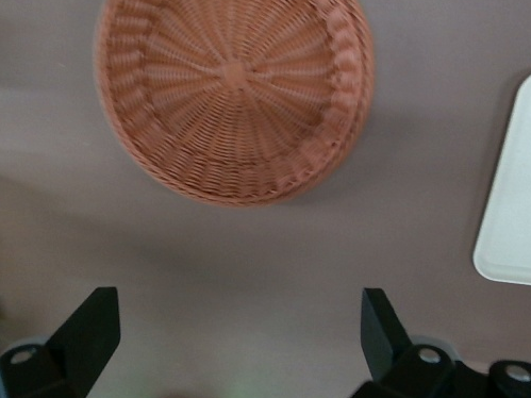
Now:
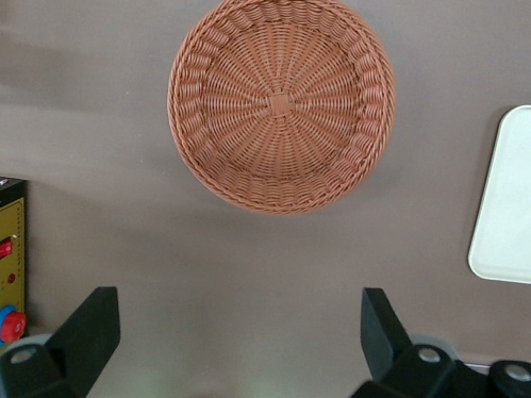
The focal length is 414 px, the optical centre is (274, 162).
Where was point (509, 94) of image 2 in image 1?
[530, 53]
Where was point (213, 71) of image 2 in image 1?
[154, 36]
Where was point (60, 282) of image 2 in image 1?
[16, 275]
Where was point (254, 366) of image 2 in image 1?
[228, 366]
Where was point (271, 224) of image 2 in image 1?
[237, 214]
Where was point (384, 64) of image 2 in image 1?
[357, 19]
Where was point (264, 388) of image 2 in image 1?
[240, 389]
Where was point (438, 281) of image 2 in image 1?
[437, 281]
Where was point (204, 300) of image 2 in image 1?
[169, 296]
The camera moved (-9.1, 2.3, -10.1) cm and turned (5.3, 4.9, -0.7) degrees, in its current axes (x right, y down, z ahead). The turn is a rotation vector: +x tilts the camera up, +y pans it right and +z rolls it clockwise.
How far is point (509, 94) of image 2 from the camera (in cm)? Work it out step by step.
Match in image 1: (530, 53)
Lens distortion: small
Corrected for the turn = (530, 53) rotated by (-5.3, -4.9, 0.7) degrees = (480, 100)
Disparity in x = 480 − 509 = -29 px
Pixels from centre = 480 − 274 = 206 px
Depth = (focal length × move right − pixels from centre × move ahead) ÷ disparity = (414 × (-9.1) − 206 × (-10.1)) ÷ (-29) = (-3767.4 − (-2080.6)) ÷ (-29) = -1686.8 ÷ (-29) = 58.2 cm
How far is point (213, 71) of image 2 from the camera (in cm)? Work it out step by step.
Match in image 1: (154, 36)
Lens distortion: small
Corrected for the turn = (154, 36) rotated by (-5.3, -4.9, 0.7) degrees = (119, 72)
Disparity in x = 119 − 213 = -94 px
Pixels from centre = 119 − 274 = -155 px
Depth = (focal length × move right − pixels from centre × move ahead) ÷ disparity = (414 × (-9.1) − (-155) × (-10.1)) ÷ (-94) = (-3767.4 − 1565.5) ÷ (-94) = -5332.9 ÷ (-94) = 56.7 cm
